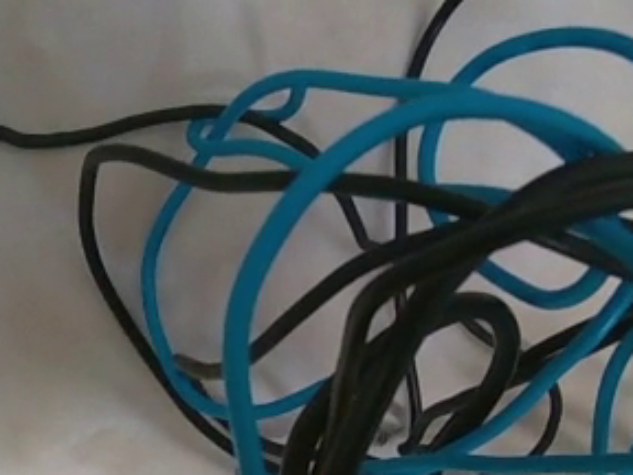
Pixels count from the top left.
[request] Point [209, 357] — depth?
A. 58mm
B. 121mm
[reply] B
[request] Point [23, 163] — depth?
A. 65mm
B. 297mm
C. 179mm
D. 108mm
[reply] D
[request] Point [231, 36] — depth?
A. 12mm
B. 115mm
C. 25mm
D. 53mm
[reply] B
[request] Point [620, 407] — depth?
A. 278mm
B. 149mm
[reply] B
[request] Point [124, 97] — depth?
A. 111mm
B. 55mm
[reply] A
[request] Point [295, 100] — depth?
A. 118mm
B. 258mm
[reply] A
